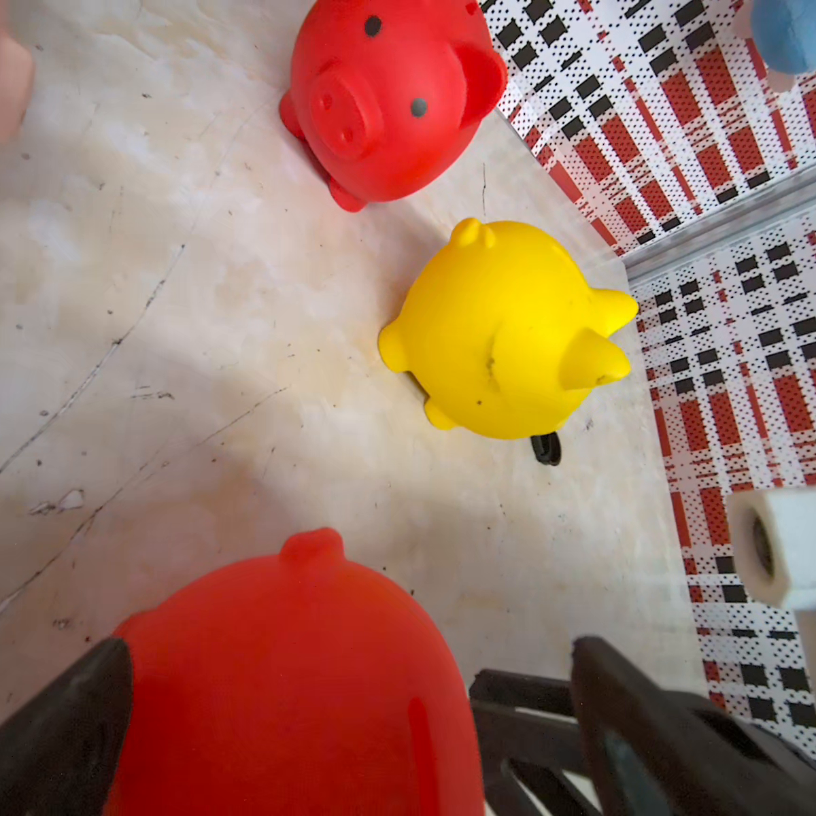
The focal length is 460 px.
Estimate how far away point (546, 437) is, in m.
0.373
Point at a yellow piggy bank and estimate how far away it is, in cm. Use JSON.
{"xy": [502, 327], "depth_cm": 22.3}
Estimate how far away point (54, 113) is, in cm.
18.2
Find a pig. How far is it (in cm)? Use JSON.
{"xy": [398, 69], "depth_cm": 20.8}
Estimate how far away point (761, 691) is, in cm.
50.8
